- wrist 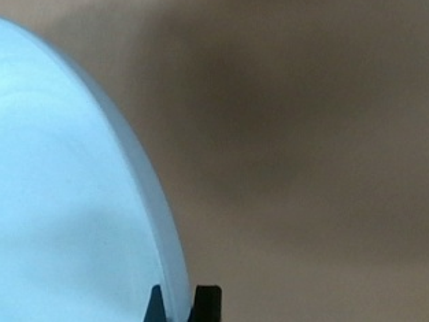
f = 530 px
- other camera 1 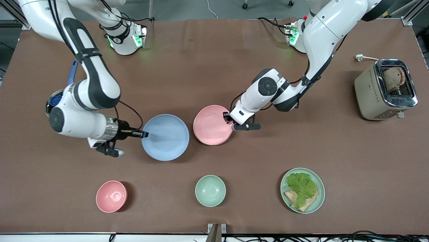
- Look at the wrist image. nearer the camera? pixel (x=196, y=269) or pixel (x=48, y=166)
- pixel (x=48, y=166)
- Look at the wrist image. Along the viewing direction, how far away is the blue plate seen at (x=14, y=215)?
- approx. 231 mm
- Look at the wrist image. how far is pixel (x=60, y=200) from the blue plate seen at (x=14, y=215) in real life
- approx. 31 mm
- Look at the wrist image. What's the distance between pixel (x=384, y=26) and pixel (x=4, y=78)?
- approx. 181 mm
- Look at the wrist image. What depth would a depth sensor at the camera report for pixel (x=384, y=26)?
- approx. 262 mm
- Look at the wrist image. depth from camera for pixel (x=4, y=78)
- approx. 204 mm
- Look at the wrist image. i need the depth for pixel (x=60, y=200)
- approx. 214 mm
